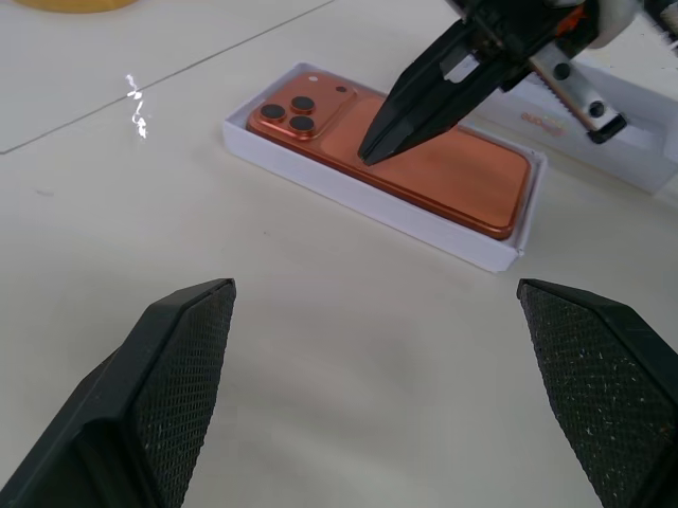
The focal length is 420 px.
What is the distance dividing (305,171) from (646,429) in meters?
0.194

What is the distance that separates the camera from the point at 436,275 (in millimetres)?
223

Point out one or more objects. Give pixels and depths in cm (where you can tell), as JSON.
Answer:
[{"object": "white lid", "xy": [621, 147]}, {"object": "shallow white box", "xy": [360, 201], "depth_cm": 22.6}, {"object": "orange phone", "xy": [425, 159]}]

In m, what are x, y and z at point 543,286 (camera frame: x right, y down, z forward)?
(0.046, 0.007, 0.093)

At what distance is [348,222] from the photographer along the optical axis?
0.237 meters

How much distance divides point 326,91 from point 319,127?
0.038 meters

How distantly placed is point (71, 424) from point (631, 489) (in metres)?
0.082

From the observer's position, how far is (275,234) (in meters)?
0.226

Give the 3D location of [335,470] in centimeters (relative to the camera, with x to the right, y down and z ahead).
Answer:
(-0.2, 7.6, 14.6)

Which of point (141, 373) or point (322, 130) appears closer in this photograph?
point (141, 373)

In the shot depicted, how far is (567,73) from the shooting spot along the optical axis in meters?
0.160

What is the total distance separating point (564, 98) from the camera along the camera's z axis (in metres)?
0.161

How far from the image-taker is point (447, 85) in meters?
0.176

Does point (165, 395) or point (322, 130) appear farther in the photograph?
point (322, 130)

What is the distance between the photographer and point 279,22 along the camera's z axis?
1.223ft

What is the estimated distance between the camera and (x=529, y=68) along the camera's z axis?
0.169 metres

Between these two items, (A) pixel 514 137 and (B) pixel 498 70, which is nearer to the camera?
(B) pixel 498 70

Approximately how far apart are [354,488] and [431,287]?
10.7cm
